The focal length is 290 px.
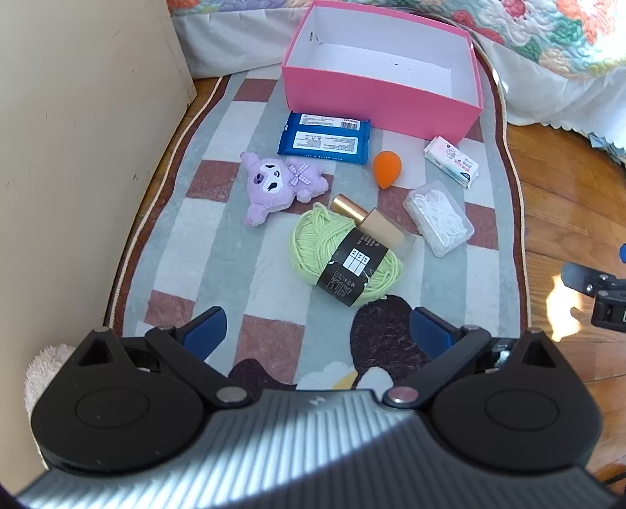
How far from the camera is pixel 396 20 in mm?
390

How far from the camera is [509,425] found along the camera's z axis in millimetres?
42

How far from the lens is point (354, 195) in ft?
1.254

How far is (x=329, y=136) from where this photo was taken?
399 mm

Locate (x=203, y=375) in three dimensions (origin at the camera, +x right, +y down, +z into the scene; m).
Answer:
(-0.029, 0.035, 0.066)

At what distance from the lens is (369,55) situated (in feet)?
1.549

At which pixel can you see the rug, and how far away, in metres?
(234, 250), 0.350 metres

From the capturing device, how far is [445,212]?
0.346 m

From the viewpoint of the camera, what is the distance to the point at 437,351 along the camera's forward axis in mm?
109

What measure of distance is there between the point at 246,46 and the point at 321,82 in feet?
0.723

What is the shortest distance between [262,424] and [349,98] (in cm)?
40.7

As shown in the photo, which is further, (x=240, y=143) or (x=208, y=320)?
(x=240, y=143)

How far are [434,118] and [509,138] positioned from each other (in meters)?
0.219

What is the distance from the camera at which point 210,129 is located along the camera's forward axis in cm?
43.0

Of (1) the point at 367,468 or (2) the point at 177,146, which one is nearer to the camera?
(1) the point at 367,468

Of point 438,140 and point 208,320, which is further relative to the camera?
point 438,140

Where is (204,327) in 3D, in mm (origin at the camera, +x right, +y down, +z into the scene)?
(-47, 36, 114)

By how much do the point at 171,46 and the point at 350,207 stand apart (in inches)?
14.87
